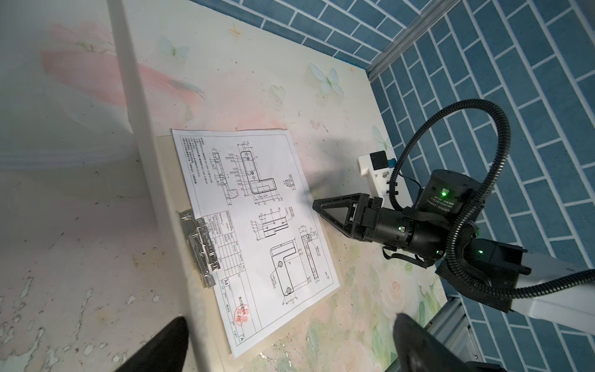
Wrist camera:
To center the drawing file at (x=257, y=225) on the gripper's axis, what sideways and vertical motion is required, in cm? left 4.8 centimeters, down 9.2 centimeters
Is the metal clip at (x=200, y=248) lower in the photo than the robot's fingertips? no
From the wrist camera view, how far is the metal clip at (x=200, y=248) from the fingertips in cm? about 21.6 centimeters
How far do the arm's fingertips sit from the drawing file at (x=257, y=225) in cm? about 24.0 centimeters
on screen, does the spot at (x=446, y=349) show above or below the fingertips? below
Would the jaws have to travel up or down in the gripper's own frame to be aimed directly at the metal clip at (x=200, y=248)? down
